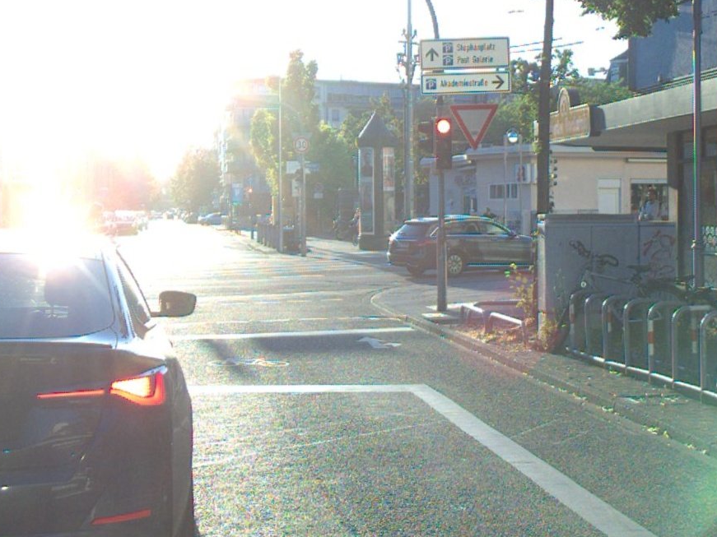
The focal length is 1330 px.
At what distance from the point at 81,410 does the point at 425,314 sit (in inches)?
646

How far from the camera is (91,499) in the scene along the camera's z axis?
15.0 ft

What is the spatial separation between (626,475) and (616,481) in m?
0.20

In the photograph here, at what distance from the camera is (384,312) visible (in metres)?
22.5

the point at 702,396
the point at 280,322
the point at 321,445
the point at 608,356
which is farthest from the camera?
the point at 280,322

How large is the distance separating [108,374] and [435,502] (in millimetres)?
3167

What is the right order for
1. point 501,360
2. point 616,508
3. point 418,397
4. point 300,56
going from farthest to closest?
point 300,56, point 501,360, point 418,397, point 616,508

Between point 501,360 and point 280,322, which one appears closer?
point 501,360

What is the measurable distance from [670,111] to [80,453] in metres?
16.1

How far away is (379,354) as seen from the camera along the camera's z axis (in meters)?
15.6

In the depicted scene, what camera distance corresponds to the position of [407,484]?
786 cm

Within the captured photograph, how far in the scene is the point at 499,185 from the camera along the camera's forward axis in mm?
58160

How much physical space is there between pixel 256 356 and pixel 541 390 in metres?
4.01

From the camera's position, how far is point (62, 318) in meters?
4.92

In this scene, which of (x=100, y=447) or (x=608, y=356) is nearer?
(x=100, y=447)

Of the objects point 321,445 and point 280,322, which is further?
point 280,322

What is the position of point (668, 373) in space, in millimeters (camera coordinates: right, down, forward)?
(2813, 913, 12037)

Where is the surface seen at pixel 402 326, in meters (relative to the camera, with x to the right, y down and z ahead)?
(0.65, 0.81, 19.33)

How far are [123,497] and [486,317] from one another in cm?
1584

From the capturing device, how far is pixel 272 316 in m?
21.5

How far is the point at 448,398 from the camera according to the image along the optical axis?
11.6 metres

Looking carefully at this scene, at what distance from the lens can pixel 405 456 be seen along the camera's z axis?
8785 mm

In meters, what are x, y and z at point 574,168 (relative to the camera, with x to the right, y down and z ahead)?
(9.35, -4.09, 57.02)
